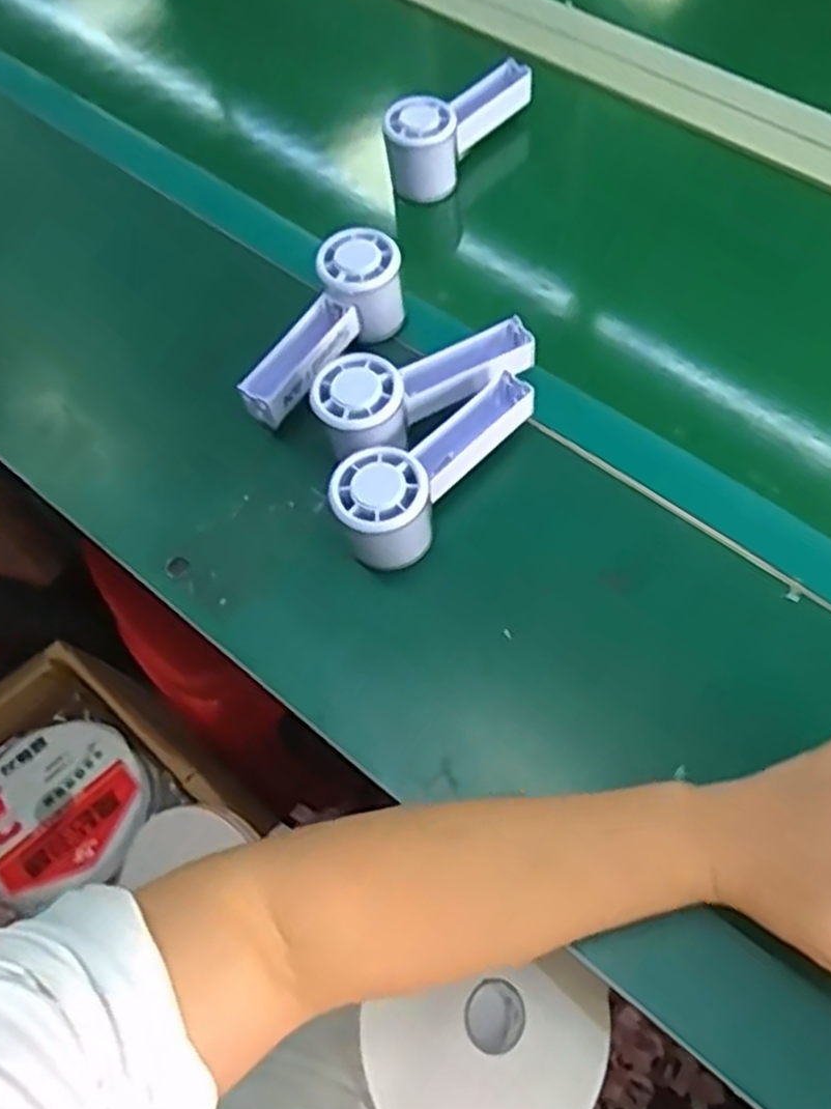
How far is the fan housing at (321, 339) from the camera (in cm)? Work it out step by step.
Opposite edges: (387, 234), (272, 429)
Physical size ~ 15.8 cm
Size in pixels = sqrt((387 - 272)**2 + (429 - 234)**2) = 226 px
Focal length ~ 820 px
Distance from the camera = focal length * physical size / size in pixels = 820 * 15.8 / 226 = 57.3 cm
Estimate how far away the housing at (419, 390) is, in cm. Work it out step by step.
Opposite edges: (311, 411), (534, 361)
Physical size ~ 15.2 cm
Size in pixels = sqrt((534 - 311)**2 + (411 - 361)**2) = 229 px
Distance from the camera = focal length * physical size / size in pixels = 820 * 15.2 / 229 = 54.4 cm
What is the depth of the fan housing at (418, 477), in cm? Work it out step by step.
Opposite edges: (331, 510), (534, 399)
Physical size ~ 14.6 cm
Size in pixels = sqrt((534 - 331)**2 + (510 - 399)**2) = 231 px
Distance from the camera = focal length * physical size / size in pixels = 820 * 14.6 / 231 = 51.8 cm
